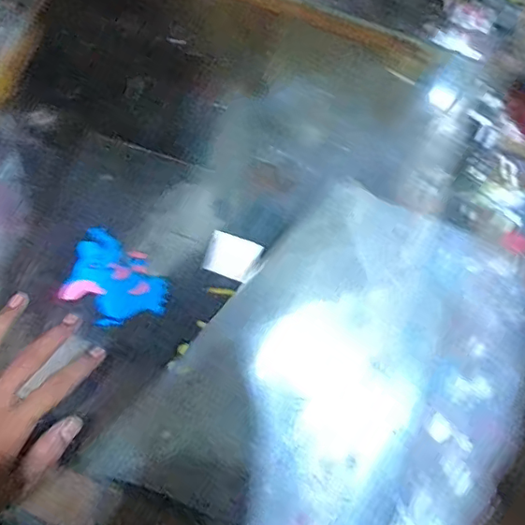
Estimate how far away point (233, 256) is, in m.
0.50
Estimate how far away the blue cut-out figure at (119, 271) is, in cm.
49.2
